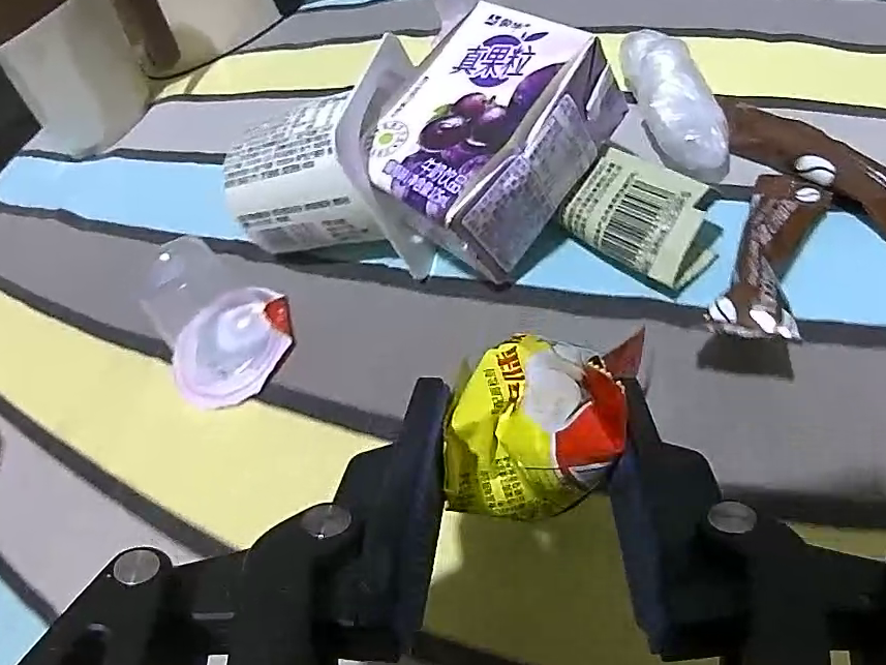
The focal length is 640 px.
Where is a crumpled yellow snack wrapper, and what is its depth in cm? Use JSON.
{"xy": [526, 447], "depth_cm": 10.1}
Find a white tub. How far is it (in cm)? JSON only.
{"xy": [294, 188], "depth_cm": 18.7}
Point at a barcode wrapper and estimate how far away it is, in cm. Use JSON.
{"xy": [635, 214], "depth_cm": 18.1}
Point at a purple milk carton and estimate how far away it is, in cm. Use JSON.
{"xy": [495, 147], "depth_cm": 17.0}
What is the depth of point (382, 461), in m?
0.092
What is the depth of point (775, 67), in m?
0.244
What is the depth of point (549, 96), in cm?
17.1
